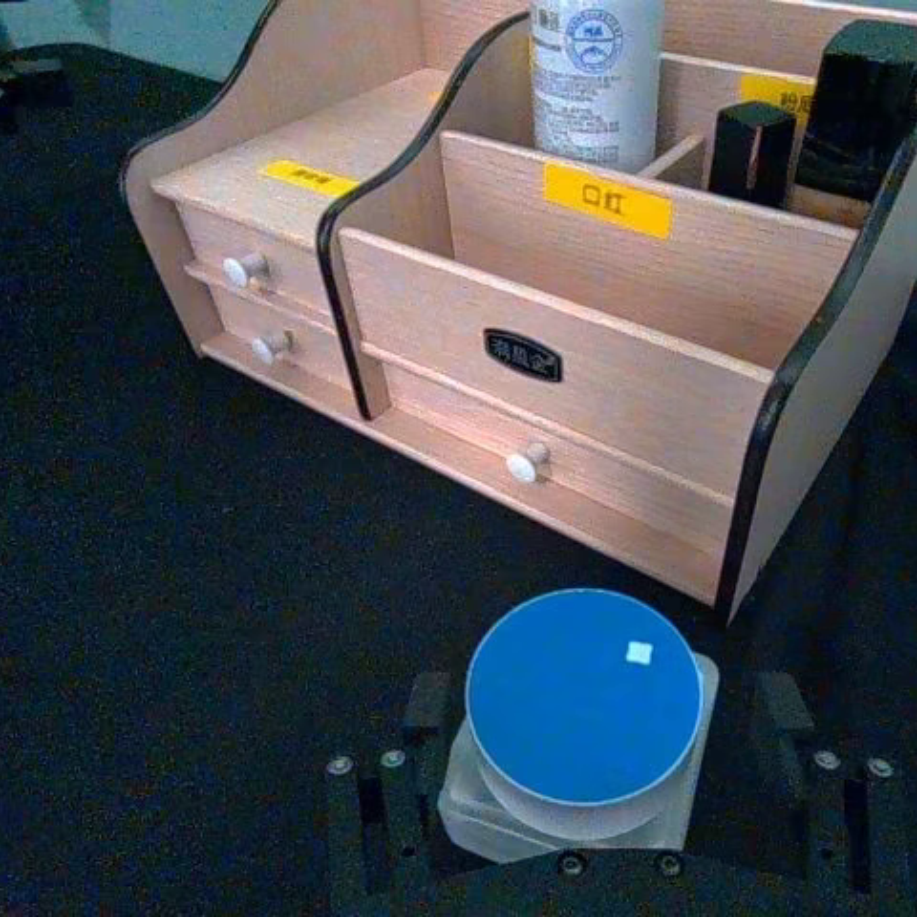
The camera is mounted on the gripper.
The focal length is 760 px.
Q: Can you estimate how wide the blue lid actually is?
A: 5.1 cm.
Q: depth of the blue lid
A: 16.7 cm.
